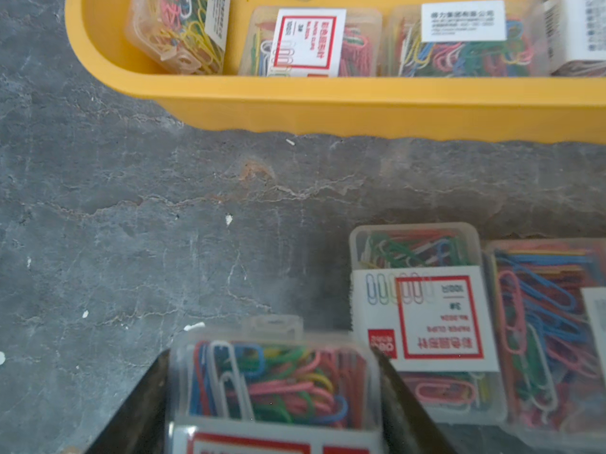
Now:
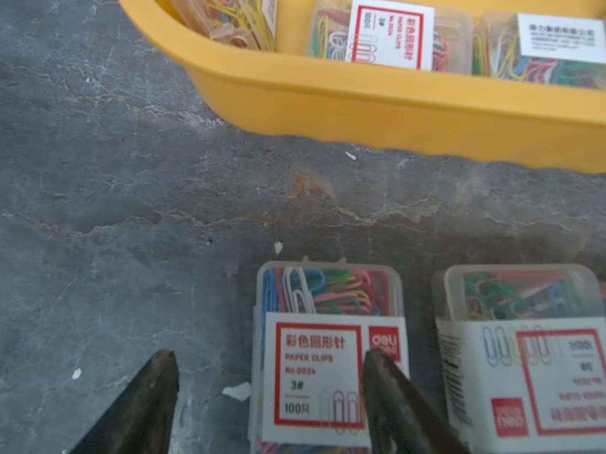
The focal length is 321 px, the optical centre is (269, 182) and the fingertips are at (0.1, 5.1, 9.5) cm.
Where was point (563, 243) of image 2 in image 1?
[478, 207]
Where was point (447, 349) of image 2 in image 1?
[351, 295]
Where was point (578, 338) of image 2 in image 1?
[450, 283]
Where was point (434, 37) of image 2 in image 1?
[351, 35]
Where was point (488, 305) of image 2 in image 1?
[387, 260]
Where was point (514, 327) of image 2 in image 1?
[394, 274]
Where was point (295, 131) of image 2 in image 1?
[236, 127]
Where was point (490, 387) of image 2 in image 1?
[368, 320]
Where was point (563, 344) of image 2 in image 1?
[436, 288]
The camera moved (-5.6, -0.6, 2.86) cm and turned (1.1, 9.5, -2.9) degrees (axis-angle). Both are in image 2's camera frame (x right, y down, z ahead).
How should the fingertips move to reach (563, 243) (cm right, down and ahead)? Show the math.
In image 1: (478, 207)
Lens distortion: small
Without the rotation = (478, 207) rotated by (-1.1, -9.5, 2.9) degrees = (408, 219)
Parallax in x = 408 - 563 = -155 px
Pixels from centre = 408 - 269 = 139 px
Depth = (focal length * move right - pixels from centre * move ahead) / parallax = (321 * (-5.6) - 139 * 2.86) / (-155) = (-1797.6 - 397.54) / (-155) = -2195.14 / (-155) = 14.2 cm
Right of the camera ~ 13.0 cm
Down from the camera ~ 2.5 cm
From the fingertips = (right, down, depth) - fingertips = (13.0, 2.5, 14.2) - (0.1, 5.1, 9.5) = (12.9, -2.6, 4.7) cm
Between the fingers? no
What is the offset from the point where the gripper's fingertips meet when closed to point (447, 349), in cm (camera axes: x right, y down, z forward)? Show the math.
In image 1: (351, 295)
Lens distortion: small
Without the rotation = (351, 295) rotated by (-1.1, -9.5, 2.9) degrees = (291, 302)
Parallax in x = 291 - 447 = -156 px
Pixels from centre = 291 - 269 = 22 px
Depth = (focal length * move right - pixels from centre * move ahead) / parallax = (321 * (-5.6) - 22 * 2.86) / (-156) = (-1797.6 - 62.92) / (-156) = -1860.52 / (-156) = 11.9 cm
Right of the camera ~ 6.6 cm
Down from the camera ~ 5.8 cm
From the fingertips = (right, down, depth) - fingertips = (6.6, 5.8, 11.9) - (0.1, 5.1, 9.5) = (6.5, 0.7, 2.4) cm
Between the fingers? no
